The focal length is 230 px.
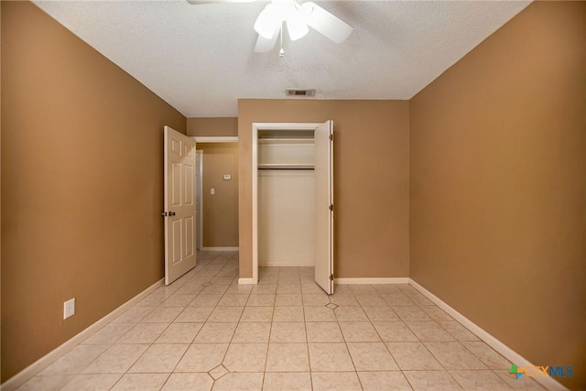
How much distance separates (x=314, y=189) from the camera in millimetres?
3400

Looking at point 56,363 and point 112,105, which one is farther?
point 112,105

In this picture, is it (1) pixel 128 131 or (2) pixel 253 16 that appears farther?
(1) pixel 128 131

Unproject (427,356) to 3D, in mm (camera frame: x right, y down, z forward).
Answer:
(981, 1178, 1677)

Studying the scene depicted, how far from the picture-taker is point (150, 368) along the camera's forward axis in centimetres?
157

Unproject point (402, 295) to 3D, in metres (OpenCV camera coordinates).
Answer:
(1.29, 1.18, 2.70)

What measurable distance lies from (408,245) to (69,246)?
3.51 metres

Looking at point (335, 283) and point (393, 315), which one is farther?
point (335, 283)

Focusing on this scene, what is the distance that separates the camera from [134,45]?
6.30 ft

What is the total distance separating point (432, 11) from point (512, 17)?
1.92 feet

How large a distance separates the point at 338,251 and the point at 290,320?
1.19 metres

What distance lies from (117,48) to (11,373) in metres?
2.41

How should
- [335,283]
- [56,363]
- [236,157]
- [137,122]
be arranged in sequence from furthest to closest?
1. [236,157]
2. [335,283]
3. [137,122]
4. [56,363]

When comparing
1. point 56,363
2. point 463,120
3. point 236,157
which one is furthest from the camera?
point 236,157

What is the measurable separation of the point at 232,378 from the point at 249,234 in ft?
5.45

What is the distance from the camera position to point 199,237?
16.2 feet

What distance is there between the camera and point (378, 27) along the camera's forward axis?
1720 mm

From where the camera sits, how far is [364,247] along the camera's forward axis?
3.06m

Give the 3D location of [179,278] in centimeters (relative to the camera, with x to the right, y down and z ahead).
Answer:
(-161, 117, 323)

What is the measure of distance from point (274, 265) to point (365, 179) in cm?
200

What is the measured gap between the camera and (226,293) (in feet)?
9.04

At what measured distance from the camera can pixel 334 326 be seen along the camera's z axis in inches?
81.3

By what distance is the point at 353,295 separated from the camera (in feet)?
8.91
